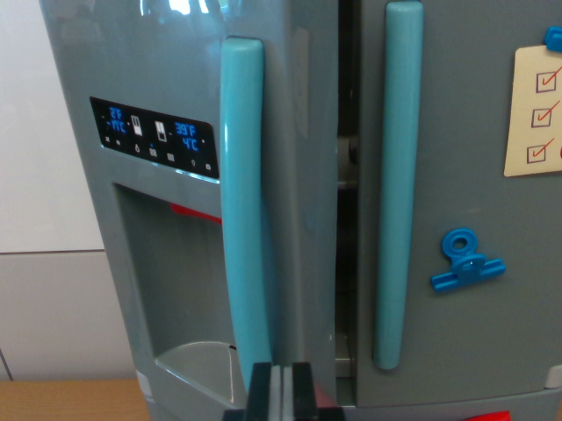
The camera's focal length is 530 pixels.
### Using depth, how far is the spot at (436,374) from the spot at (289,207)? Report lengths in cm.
21.3 cm

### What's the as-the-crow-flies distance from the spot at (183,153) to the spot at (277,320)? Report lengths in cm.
10.0 cm

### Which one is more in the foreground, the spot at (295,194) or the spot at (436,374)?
the spot at (295,194)

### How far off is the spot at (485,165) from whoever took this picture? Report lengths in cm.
30.9 cm

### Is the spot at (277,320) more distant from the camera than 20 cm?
yes

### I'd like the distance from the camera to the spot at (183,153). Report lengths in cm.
27.4 cm

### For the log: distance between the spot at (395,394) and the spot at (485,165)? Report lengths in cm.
18.8 cm

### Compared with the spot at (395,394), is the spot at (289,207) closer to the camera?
yes

